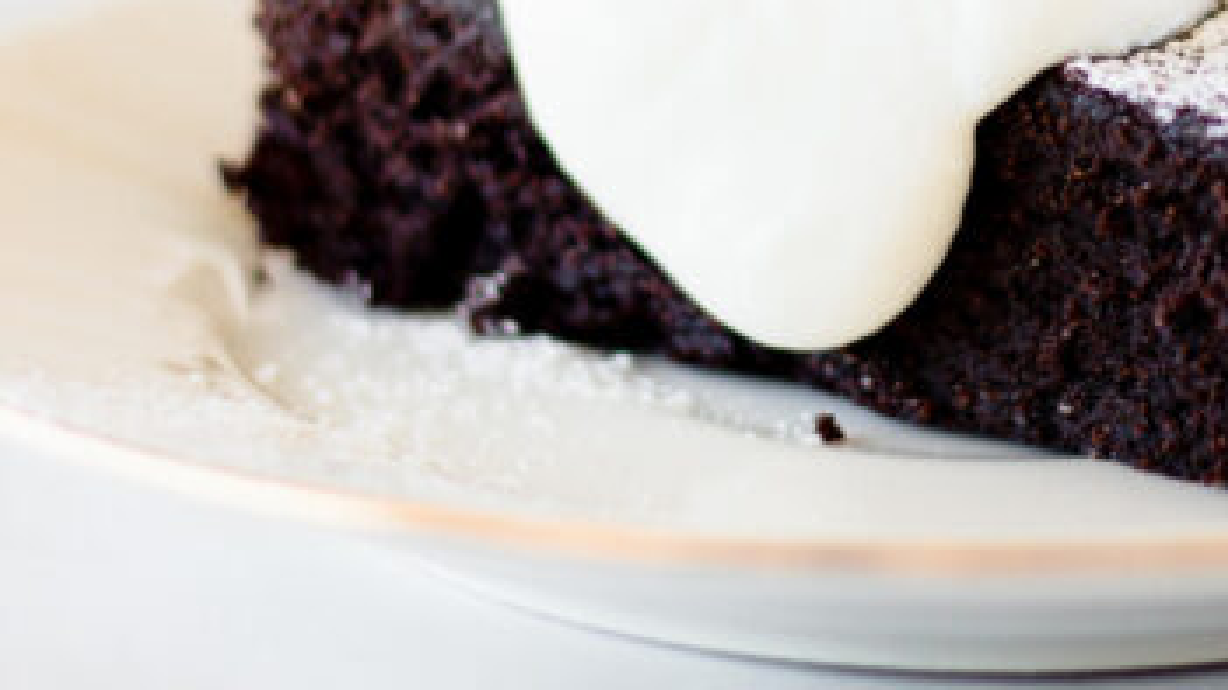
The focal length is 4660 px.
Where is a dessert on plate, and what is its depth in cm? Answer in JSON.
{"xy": [834, 19], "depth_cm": 31.8}
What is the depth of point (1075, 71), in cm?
31.5
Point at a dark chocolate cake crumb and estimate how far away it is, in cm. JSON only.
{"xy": [1026, 295], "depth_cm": 32.2}
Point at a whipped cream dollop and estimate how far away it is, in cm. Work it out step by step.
Location: (802, 50)
Edges: (516, 64), (1208, 8)
Size in pixels = √((1208 − 516)² + (64 − 8)²) = 694 px
True size ≈ 4.8 cm
Distance = focal length × true size / size in pixels = 4660 × 4.8 / 694 = 32.2 cm
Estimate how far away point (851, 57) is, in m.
0.32
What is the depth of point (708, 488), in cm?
30.2
